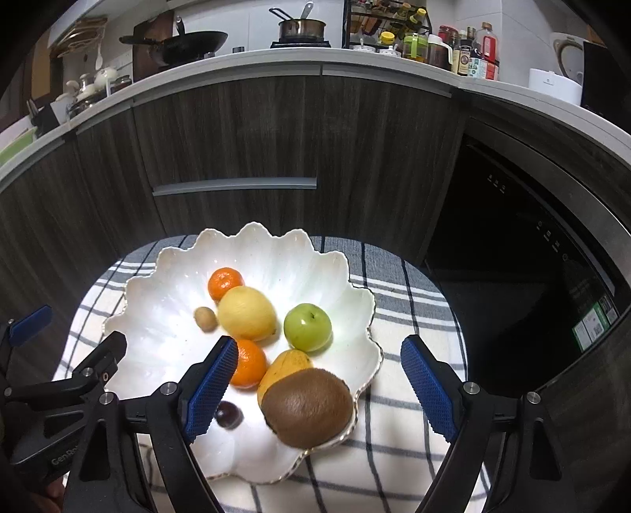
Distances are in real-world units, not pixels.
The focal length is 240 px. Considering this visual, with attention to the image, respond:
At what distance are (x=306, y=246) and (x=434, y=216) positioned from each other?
0.63 m

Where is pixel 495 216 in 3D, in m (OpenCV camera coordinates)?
(0.396, -0.124, 0.431)

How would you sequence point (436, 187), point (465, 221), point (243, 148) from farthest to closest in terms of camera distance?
point (436, 187)
point (243, 148)
point (465, 221)

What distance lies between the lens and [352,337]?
0.23 m

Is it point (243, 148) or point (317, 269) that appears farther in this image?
point (243, 148)

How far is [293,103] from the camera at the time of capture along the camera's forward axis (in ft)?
1.72

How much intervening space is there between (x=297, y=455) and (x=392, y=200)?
0.74 meters

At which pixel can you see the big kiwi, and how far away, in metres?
(308, 407), 0.137 metres

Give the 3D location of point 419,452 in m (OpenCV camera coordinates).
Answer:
(0.098, 0.177, 0.175)

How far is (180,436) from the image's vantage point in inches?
1.95

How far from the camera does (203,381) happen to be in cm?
7.7

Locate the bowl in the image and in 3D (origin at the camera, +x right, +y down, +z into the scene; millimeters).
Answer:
(165, 277), at (-195, 7, 263)

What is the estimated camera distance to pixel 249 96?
503 millimetres

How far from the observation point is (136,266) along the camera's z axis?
13.37 inches

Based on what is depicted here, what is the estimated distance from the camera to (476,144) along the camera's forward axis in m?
0.46

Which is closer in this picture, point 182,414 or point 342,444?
point 182,414

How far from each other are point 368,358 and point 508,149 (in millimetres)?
510

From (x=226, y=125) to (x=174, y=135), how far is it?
18.0 cm

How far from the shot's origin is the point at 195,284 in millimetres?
287
